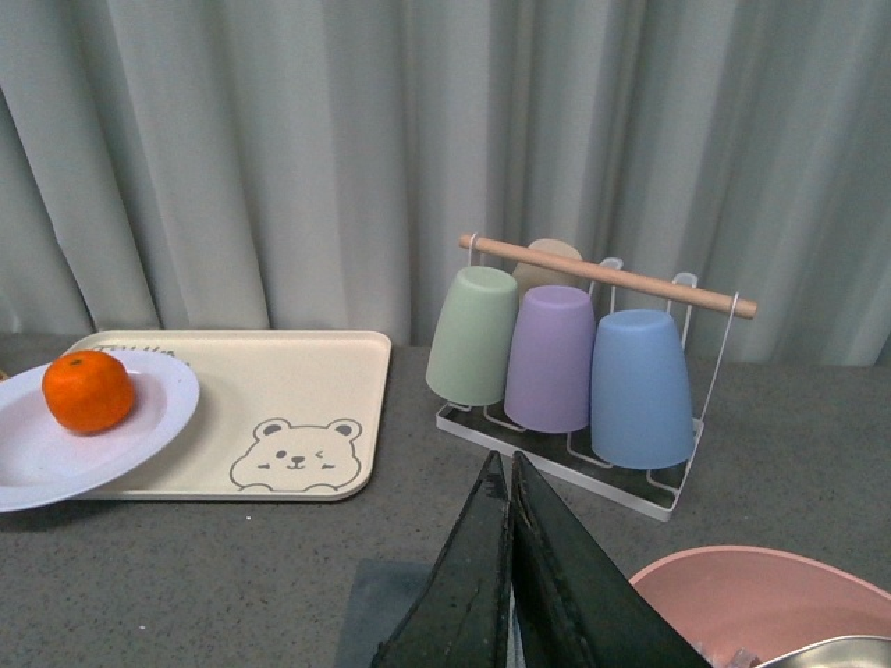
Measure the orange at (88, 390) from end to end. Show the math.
Physical size ≈ 7.7 cm
Edge pixels: (75, 352), (101, 429)
Size in the image = √((101 - 75)² + (429 - 352)²) = 81 px
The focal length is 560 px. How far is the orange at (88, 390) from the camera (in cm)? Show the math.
Distance from the camera = focal length × physical size / size in the image = 560 × 7.7 / 81 = 53.2 cm
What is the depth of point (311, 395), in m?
0.59
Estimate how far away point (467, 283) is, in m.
0.46
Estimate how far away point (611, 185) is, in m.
0.63
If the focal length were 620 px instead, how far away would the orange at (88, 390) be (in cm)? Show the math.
Distance from the camera = focal length × physical size / size in the image = 620 × 7.7 / 81 = 58.9 cm
